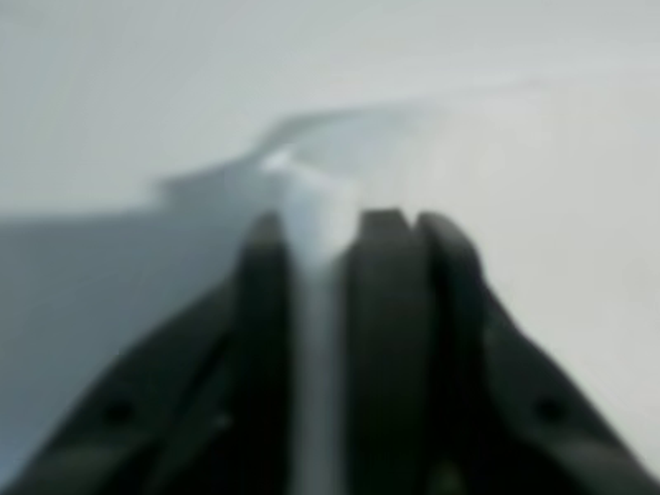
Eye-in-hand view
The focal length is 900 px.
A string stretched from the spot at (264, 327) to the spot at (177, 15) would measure 0.06 metres.
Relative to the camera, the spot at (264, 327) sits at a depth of 0.09 metres.
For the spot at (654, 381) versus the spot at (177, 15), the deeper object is the spot at (654, 381).
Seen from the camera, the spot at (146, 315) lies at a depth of 0.12 metres.
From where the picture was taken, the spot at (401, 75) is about 0.14 metres away.
